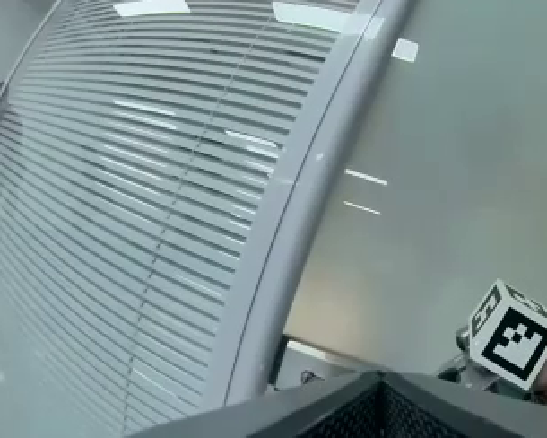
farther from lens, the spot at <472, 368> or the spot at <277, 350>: spot at <277, 350>
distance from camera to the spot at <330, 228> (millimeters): 346
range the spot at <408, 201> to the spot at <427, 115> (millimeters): 136
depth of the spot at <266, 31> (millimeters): 410
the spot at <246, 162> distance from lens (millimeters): 368
